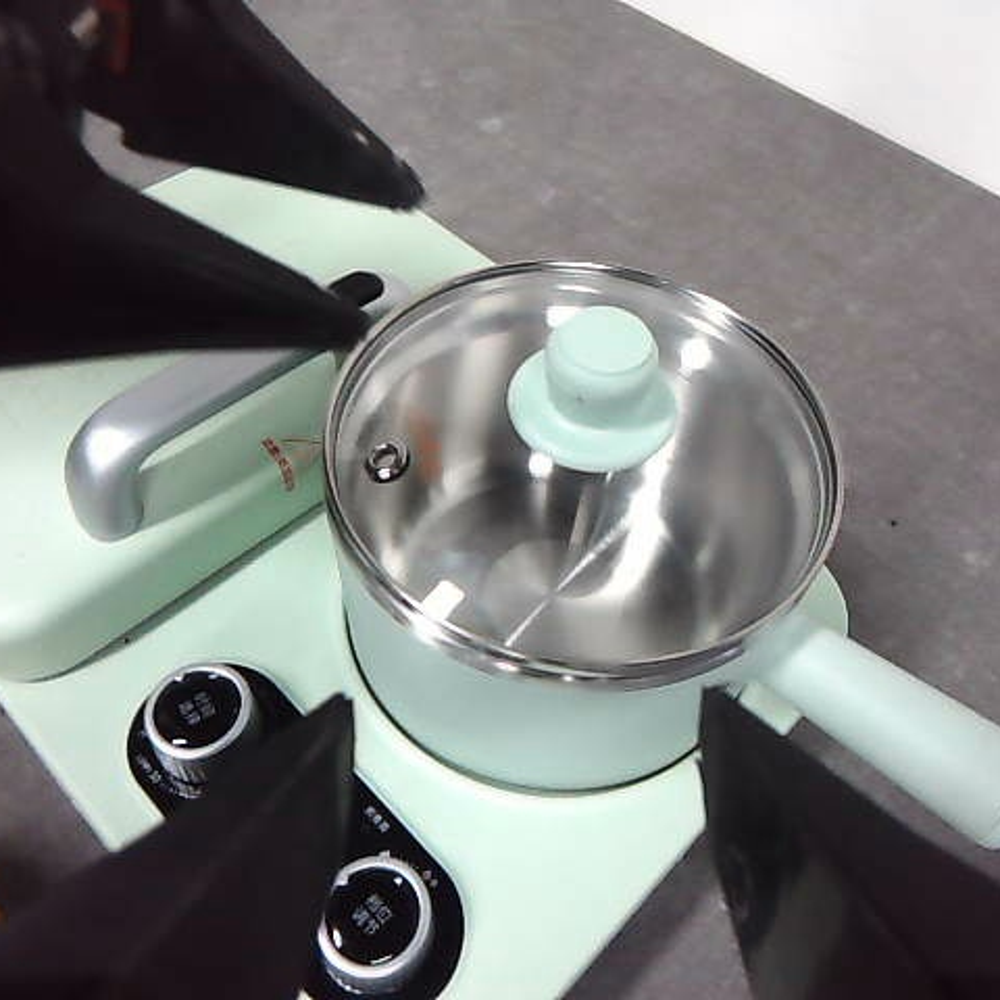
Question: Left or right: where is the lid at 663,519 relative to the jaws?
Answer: right

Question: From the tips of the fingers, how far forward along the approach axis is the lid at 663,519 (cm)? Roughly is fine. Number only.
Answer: 21

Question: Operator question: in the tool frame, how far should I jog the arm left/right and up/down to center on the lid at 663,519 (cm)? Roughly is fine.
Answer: right 5, down 6

